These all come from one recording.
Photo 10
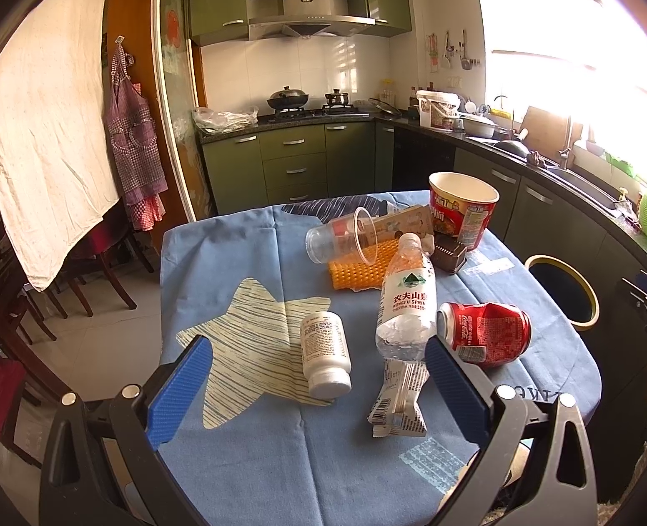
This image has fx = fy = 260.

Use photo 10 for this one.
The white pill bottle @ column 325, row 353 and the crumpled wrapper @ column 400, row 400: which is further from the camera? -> white pill bottle
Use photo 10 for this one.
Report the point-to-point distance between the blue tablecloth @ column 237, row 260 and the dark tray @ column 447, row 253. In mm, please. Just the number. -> 342
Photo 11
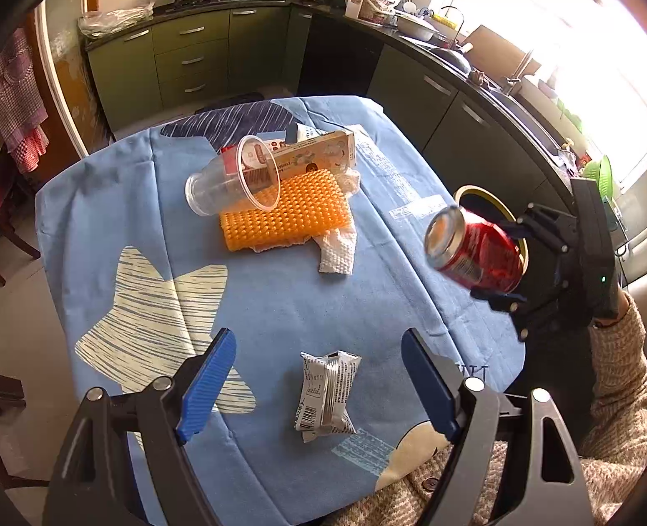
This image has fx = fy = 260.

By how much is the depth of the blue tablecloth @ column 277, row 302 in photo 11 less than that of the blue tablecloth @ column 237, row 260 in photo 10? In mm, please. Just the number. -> 167
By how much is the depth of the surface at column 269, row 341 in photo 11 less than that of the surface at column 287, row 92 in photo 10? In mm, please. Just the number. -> 1338
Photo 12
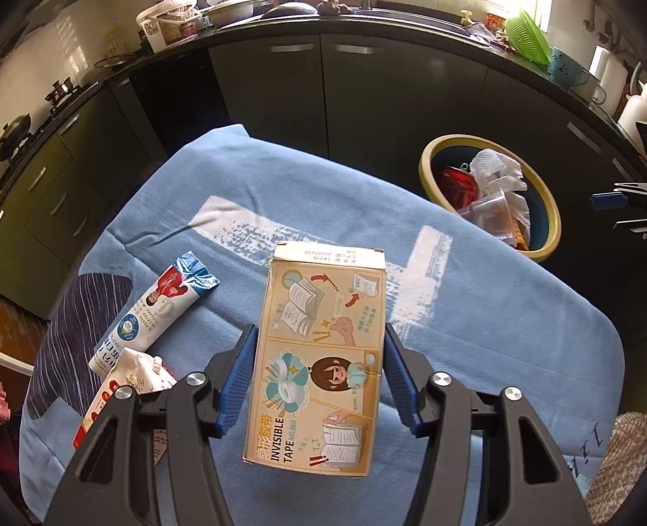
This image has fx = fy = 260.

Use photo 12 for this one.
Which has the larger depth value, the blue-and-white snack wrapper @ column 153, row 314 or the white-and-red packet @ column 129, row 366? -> blue-and-white snack wrapper
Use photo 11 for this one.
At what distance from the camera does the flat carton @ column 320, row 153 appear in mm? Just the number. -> 283
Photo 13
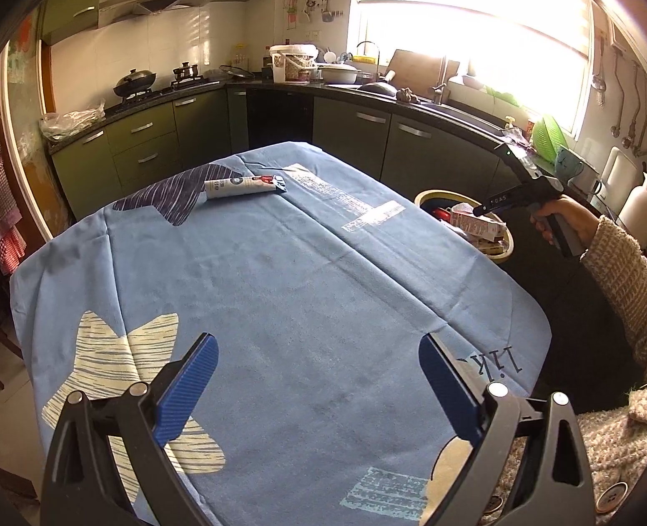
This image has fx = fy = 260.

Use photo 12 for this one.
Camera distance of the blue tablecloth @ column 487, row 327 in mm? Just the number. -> 152
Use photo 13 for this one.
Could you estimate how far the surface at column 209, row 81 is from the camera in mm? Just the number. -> 1414
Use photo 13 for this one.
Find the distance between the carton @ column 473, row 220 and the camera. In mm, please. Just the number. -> 431
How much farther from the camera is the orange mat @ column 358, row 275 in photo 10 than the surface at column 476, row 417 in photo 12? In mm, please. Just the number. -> 282
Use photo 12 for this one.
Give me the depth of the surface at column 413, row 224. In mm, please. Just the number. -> 196
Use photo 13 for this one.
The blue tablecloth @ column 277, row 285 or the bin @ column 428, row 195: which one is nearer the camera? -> blue tablecloth
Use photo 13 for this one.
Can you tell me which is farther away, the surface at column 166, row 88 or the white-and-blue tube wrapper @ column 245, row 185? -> surface at column 166, row 88
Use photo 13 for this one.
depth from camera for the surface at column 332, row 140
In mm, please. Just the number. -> 1036
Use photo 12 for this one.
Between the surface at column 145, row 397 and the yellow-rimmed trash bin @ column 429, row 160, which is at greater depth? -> yellow-rimmed trash bin @ column 429, row 160
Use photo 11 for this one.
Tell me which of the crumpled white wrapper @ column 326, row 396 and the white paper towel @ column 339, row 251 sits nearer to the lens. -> crumpled white wrapper
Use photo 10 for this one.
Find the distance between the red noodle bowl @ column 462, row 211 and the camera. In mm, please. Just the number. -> 354
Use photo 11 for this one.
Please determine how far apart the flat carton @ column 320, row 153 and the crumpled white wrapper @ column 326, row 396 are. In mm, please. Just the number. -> 255
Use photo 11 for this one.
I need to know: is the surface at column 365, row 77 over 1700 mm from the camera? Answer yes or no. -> No
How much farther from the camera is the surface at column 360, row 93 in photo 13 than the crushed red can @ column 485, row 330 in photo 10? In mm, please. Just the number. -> 608
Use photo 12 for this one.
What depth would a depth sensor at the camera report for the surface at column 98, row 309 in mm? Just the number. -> 159
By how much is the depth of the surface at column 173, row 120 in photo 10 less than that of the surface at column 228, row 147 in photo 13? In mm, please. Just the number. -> 680
